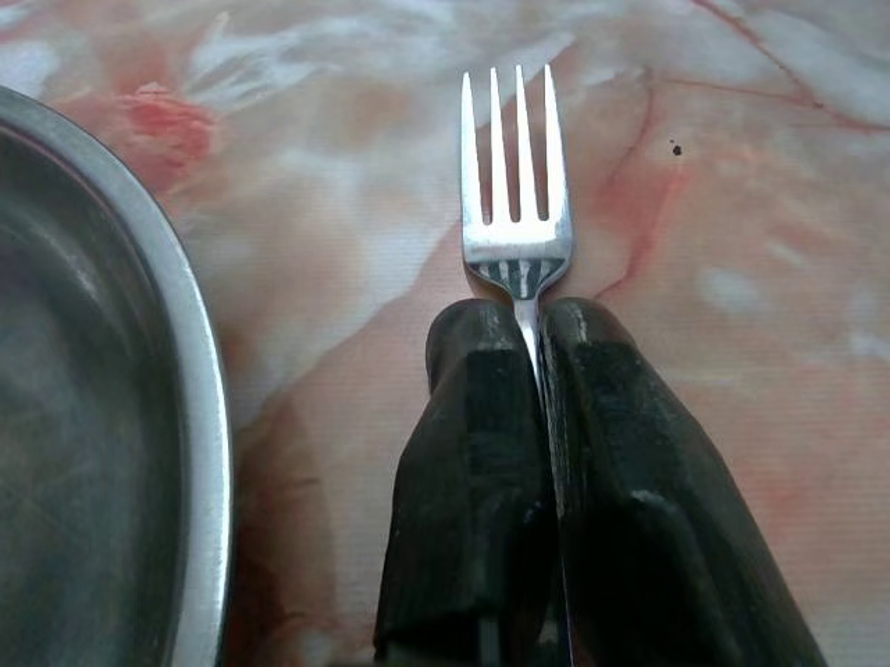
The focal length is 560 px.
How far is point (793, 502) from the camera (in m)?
0.09
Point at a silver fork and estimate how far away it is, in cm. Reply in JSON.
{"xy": [523, 256], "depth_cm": 11.1}
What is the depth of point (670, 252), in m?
0.12
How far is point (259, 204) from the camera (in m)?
0.13
